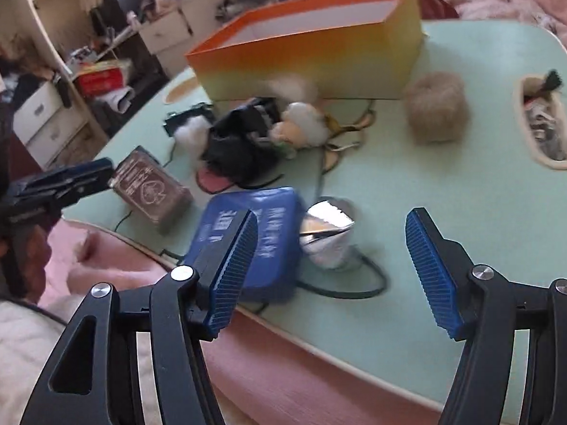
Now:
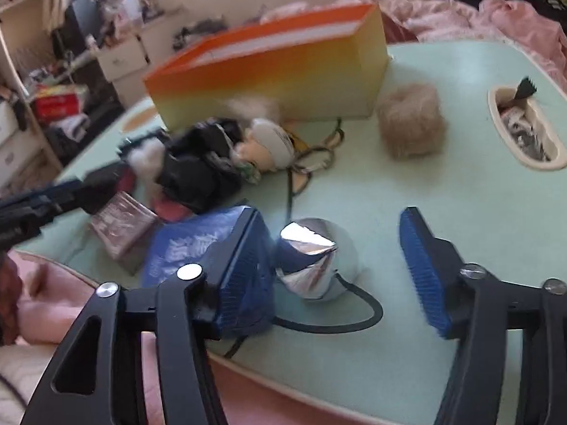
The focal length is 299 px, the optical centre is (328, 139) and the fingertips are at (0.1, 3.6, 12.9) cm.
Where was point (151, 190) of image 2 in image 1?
[195, 164]
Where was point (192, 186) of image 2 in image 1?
[232, 163]
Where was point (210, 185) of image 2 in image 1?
[248, 162]
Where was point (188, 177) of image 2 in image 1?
[228, 155]
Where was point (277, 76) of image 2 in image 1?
[314, 56]
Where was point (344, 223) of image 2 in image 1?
[366, 202]
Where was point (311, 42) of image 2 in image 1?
[343, 27]
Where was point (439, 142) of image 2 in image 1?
[460, 132]
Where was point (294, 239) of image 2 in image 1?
[318, 217]
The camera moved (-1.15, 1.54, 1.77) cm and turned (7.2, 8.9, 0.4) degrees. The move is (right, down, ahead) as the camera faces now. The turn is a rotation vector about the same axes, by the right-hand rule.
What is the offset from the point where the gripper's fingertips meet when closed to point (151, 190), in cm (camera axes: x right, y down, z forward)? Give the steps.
In image 1: (195, 164)
Lens distortion: too large to triangulate
Depth: about 18.1 cm
Right of the camera: about -12.5 cm
Down from the camera: about 3.6 cm
From the fingertips = (right, down, depth) - fingertips = (-12.5, 3.6, 18.1) - (0.1, 3.6, 12.9) = (-12.6, 0.0, 5.2) cm
Would the fingertips close on that exact spot? no
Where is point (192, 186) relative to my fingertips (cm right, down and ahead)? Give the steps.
In image 1: (232, 163)
Lens distortion: too large to triangulate
Depth: about 17.0 cm
Right of the camera: about -8.5 cm
Down from the camera: about 2.9 cm
From the fingertips = (right, down, depth) - fingertips = (-8.5, 2.9, 17.0) - (0.1, 3.6, 12.9) = (-8.6, -0.7, 4.1) cm
Would the fingertips close on that exact spot? no
